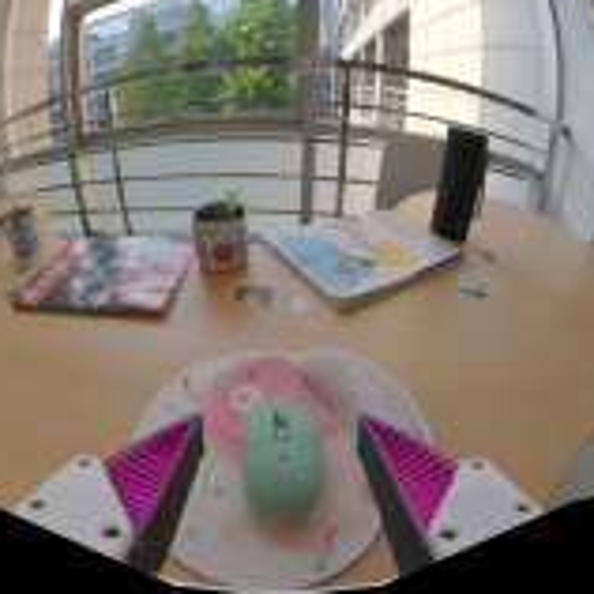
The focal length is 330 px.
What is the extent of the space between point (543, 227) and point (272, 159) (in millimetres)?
1373

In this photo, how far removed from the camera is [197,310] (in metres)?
0.382

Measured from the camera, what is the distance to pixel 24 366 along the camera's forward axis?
10.97 inches

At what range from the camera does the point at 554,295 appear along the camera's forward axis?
1.476 ft

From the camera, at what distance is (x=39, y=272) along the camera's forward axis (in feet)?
1.401

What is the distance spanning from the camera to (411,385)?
0.998 feet

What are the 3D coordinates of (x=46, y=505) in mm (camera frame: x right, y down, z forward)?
(-71, 61, 57)

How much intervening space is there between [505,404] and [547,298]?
0.930 feet

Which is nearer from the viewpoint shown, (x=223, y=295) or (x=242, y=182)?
(x=223, y=295)

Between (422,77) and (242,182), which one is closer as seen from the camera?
(422,77)

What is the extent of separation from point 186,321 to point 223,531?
0.242 meters

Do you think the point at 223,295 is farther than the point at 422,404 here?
Yes

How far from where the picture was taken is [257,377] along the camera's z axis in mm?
301

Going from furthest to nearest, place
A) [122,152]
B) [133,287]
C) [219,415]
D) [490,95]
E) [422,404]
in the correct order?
1. [122,152]
2. [490,95]
3. [133,287]
4. [422,404]
5. [219,415]

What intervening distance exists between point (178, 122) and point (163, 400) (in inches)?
69.51

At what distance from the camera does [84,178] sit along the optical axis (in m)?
1.761

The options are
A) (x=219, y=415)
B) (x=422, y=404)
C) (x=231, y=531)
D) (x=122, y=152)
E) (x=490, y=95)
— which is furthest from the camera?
(x=122, y=152)

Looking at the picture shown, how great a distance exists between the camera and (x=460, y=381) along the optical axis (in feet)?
1.006

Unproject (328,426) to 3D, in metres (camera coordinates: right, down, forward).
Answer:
(0.028, 0.108, 0.260)

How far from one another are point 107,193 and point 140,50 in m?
0.968

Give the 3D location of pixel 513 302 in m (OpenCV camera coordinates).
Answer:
(0.333, 0.008, 0.424)

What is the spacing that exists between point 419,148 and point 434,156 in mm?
77

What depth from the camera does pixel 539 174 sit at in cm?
154.2
